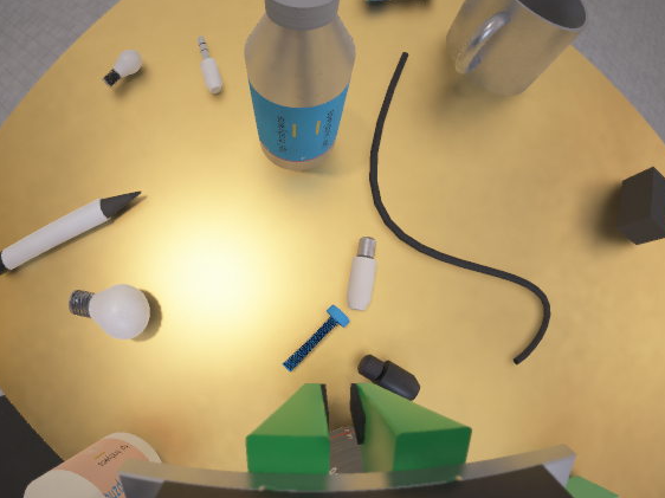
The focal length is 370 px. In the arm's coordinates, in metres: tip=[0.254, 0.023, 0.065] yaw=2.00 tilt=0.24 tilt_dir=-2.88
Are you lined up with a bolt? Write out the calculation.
Bolt: at (317, 337)
Where the gripper would land: (317, 358)
Error right in the picture: about -0.001 m
Error up in the picture: about 0.014 m
Picture right, in the arm's axes = (cos(yaw), sin(yaw)) = (cos(2.00), sin(2.00)) = (-0.416, 0.909)
Picture up, in the arm's axes = (-sin(yaw), cos(yaw)) = (-0.909, -0.416)
Move = error right * picture right + error up * picture up = -0.001 * (-0.416, 0.909) + 0.014 * (-0.909, -0.416) = (-0.012, -0.007) m
New position = tip + move = (0.254, 0.023) + (-0.012, -0.007) = (0.242, 0.016) m
Distance to move = sqrt((-0.012)^2 + (-0.007)^2) = 0.014 m
Lined up (within 0.02 m)? 0.014 < 0.02, so yes
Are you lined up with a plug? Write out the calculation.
Plug: at (389, 376)
Where the gripper would land: (317, 358)
Error right in the picture: about 0.042 m
Error up in the picture: about -0.009 m
Picture right, in the arm's axes = (cos(yaw), sin(yaw)) = (cos(2.00), sin(2.00)) = (-0.416, 0.909)
Picture up, in the arm's axes = (-sin(yaw), cos(yaw)) = (-0.909, -0.416)
Move = error right * picture right + error up * picture up = 0.042 * (-0.416, 0.909) + (-0.009) * (-0.909, -0.416) = (-0.009, 0.042) m
New position = tip + move = (0.254, 0.023) + (-0.009, 0.042) = (0.245, 0.065) m
Distance to move = sqrt((-0.009)^2 + 0.042^2) = 0.043 m
Lined up (within 0.02 m)? 0.043 >= 0.02, so no
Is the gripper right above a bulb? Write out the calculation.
Bulb: at (114, 310)
Where the gripper would land: (317, 358)
Error right in the picture: about -0.120 m
Error up in the picture: about 0.026 m
Picture right, in the arm's axes = (cos(yaw), sin(yaw)) = (cos(2.00), sin(2.00)) = (-0.416, 0.909)
Picture up, in the arm's axes = (-sin(yaw), cos(yaw)) = (-0.909, -0.416)
Move = error right * picture right + error up * picture up = -0.120 * (-0.416, 0.909) + 0.026 * (-0.909, -0.416) = (0.026, -0.120) m
New position = tip + move = (0.254, 0.023) + (0.026, -0.120) = (0.280, -0.097) m
Distance to move = sqrt(0.026^2 + (-0.120)^2) = 0.123 m
Lined up (within 0.02 m)? 0.123 >= 0.02, so no
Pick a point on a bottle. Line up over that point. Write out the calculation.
Bottle: at (299, 70)
Where the gripper would land: (317, 358)
Error right in the picture: about -0.015 m
Error up in the picture: about 0.129 m
Picture right, in the arm's axes = (cos(yaw), sin(yaw)) = (cos(2.00), sin(2.00)) = (-0.416, 0.909)
Picture up, in the arm's axes = (-sin(yaw), cos(yaw)) = (-0.909, -0.416)
Move = error right * picture right + error up * picture up = -0.015 * (-0.416, 0.909) + 0.129 * (-0.909, -0.416) = (-0.111, -0.067) m
New position = tip + move = (0.254, 0.023) + (-0.111, -0.067) = (0.143, -0.044) m
Distance to move = sqrt((-0.111)^2 + (-0.067)^2) = 0.130 m
Lined up before moving (within 0.02 m)? 0.130 >= 0.02, so no
